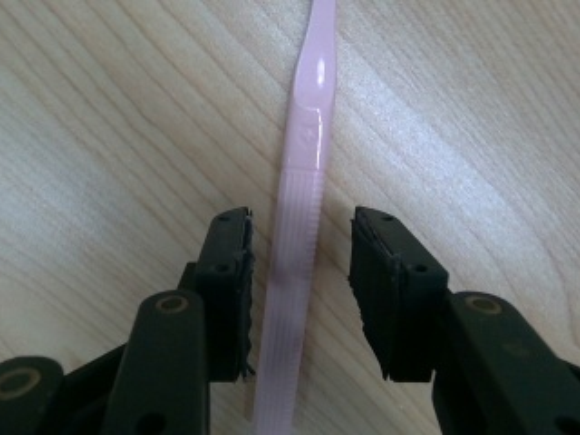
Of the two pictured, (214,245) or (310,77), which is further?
(310,77)

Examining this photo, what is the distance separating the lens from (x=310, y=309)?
0.408ft

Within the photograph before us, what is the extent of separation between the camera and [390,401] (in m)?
0.129

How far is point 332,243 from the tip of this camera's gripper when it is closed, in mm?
14

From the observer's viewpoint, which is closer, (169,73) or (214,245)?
(214,245)

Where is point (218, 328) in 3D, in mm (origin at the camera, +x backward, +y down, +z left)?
(-74, 21, 14)

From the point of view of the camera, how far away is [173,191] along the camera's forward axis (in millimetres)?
118

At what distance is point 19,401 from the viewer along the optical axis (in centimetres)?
5.0

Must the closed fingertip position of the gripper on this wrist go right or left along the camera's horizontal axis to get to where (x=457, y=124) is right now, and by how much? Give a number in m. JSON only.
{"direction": "right", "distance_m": 0.046}

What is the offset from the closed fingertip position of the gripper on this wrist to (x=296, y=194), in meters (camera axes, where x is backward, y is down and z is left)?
(-0.005, -0.013, 0.001)

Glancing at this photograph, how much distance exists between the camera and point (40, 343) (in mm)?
126

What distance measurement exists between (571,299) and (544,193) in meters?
0.035

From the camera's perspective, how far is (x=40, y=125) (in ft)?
0.378

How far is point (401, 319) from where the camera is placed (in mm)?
73

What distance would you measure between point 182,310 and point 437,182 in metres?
0.085

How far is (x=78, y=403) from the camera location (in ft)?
0.194

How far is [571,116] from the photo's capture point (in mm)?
116

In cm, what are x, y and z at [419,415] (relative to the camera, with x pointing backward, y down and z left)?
(-13.0, 6.5, -4.2)

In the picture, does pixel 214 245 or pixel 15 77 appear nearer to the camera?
pixel 214 245

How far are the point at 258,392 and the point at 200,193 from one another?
0.218ft

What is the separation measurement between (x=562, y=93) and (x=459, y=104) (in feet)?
0.094

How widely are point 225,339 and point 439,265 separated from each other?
4.2cm

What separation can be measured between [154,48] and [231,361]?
0.294 feet

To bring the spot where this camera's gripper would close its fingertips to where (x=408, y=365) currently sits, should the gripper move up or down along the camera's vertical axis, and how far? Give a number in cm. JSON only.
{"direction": "down", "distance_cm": 2.2}

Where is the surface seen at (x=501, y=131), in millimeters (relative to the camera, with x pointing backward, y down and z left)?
(-116, -25, -61)
